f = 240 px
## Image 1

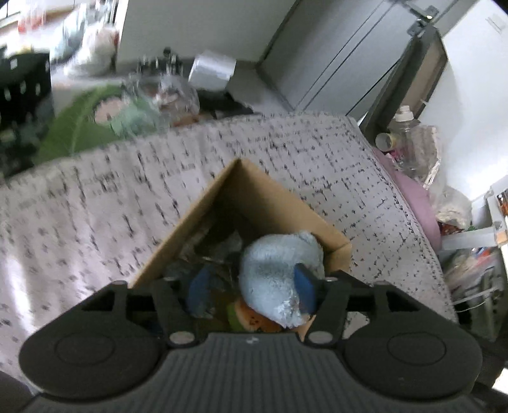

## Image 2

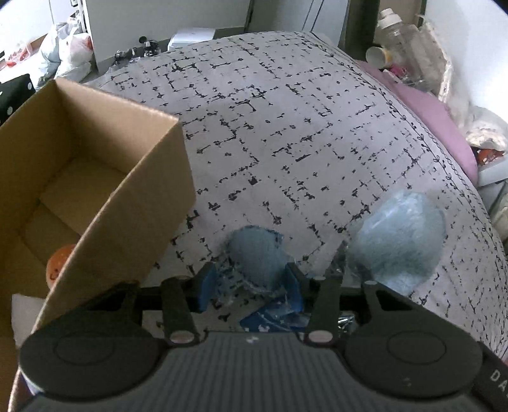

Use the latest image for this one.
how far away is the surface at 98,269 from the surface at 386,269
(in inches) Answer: 6.6
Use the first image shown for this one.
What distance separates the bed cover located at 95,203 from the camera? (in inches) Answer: 8.8
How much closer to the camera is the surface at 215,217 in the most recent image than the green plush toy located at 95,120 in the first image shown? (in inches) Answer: 21.4
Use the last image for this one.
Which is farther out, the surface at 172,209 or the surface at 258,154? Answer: surface at 258,154
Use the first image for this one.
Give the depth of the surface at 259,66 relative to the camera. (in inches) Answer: 52.8
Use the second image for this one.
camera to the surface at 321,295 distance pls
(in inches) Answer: 3.3
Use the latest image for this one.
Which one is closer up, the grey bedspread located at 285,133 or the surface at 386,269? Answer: surface at 386,269
